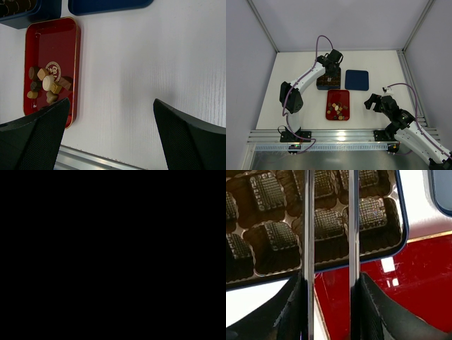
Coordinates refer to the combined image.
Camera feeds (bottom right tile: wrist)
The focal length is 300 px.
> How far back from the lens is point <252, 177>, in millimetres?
269 mm
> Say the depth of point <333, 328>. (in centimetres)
32.4 cm
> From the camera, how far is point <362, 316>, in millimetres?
116 mm
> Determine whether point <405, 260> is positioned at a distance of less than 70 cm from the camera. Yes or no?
yes
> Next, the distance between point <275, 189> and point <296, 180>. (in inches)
0.9 in
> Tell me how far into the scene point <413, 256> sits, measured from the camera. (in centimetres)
29.6 cm
